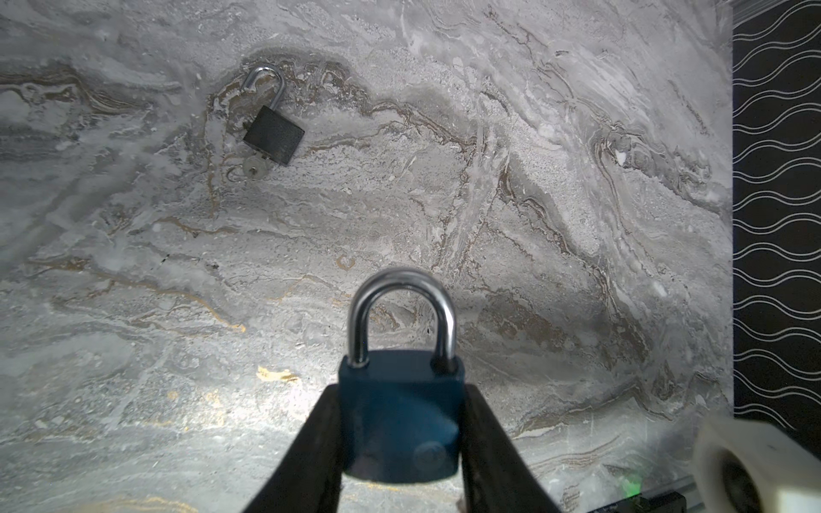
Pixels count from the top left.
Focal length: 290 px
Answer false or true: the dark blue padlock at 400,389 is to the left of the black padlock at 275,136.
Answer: false
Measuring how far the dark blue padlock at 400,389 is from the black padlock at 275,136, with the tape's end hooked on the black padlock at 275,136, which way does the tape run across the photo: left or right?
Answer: right
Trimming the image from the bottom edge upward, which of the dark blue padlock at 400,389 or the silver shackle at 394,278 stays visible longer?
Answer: the silver shackle
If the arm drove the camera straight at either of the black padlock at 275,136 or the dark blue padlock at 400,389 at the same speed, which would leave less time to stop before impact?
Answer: the dark blue padlock
